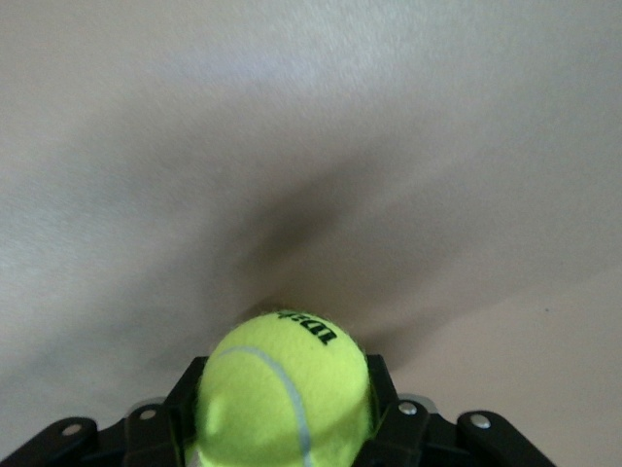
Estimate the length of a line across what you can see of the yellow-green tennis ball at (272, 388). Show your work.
Actual size ~ 6.0 cm
Edge pixels: (199, 388), (368, 388)
Apparent size = 368 - 199 = 169 px
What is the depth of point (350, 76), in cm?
13.4
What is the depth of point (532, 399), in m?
0.186
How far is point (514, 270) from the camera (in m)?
0.162
